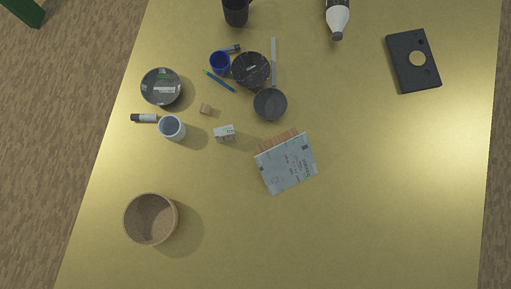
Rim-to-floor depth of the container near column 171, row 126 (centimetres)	5.8
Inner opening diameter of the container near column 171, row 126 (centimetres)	5.2
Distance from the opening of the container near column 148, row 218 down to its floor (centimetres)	5.5
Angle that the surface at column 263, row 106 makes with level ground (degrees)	3
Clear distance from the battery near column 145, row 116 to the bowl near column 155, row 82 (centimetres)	2.4
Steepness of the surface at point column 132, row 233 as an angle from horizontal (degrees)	84
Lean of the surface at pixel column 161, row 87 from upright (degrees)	90
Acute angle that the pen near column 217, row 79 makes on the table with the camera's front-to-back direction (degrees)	58
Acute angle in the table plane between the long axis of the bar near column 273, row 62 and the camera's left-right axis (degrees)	89
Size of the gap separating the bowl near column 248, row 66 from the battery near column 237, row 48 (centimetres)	3.3
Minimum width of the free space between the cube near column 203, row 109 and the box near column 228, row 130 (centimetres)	5.5
